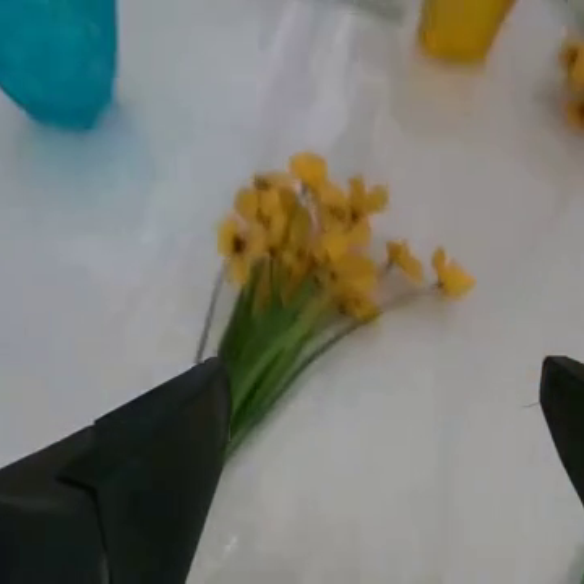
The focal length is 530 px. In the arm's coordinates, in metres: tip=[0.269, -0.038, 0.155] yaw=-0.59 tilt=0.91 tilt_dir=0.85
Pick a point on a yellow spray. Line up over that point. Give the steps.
Yellow spray: at (310, 261)
Going straight down, the gripper lands at: (305, 514)
Offset right in the picture ≈ -0.005 m
Offset up in the picture ≈ 0.116 m
Picture right, in the arm's axes = (cos(yaw), sin(yaw)) = (cos(-0.59), sin(-0.59)) = (0.831, -0.556)
Picture up, in the arm's axes = (-sin(yaw), cos(yaw)) = (0.556, 0.831)
Move = offset right · picture right + offset up · picture up = -0.005 · (0.831, -0.556) + 0.116 · (0.556, 0.831) = (0.060, 0.099) m
Target = tip + move = (0.269, -0.038) + (0.060, 0.099) = (0.329, 0.061) m
Distance to move = √(0.060² + 0.099²) = 0.116 m
Lined up before the move (within 0.02 m)? 0.116 ≥ 0.02, so no
